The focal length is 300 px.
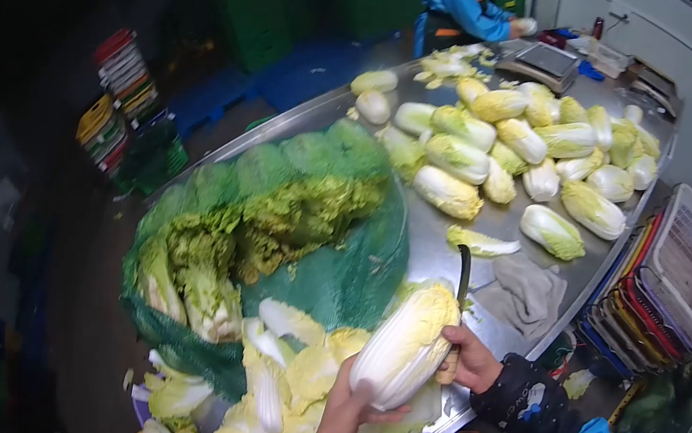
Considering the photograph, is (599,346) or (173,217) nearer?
(173,217)

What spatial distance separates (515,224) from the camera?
0.673 meters

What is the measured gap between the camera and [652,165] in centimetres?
59.7

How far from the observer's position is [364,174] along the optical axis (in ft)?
2.156

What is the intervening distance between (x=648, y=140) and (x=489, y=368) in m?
1.145

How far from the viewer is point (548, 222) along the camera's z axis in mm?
582

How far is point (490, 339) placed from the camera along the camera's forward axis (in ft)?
1.732

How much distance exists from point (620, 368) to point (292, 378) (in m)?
1.273

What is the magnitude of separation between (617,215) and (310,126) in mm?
1072

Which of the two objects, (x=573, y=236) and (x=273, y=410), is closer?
(x=273, y=410)

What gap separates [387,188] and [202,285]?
1.631 feet

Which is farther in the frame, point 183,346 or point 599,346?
point 599,346

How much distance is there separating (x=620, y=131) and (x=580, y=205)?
0.331 m

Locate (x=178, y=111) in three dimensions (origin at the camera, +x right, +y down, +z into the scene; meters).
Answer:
(-2.177, -1.296, 3.161)

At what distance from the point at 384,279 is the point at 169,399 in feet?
2.003

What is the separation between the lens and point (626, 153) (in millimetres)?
596

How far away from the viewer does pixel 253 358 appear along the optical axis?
0.538 metres

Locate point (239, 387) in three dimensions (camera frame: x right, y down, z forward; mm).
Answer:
(-271, 401, 590)

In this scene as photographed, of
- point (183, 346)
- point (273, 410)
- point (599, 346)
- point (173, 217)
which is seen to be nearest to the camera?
point (273, 410)

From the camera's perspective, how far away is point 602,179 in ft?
1.970

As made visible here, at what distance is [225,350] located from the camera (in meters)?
0.550

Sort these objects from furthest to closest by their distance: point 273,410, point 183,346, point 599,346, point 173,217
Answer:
point 599,346
point 173,217
point 183,346
point 273,410

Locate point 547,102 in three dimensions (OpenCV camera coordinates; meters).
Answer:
(0.584, -0.346, 0.678)
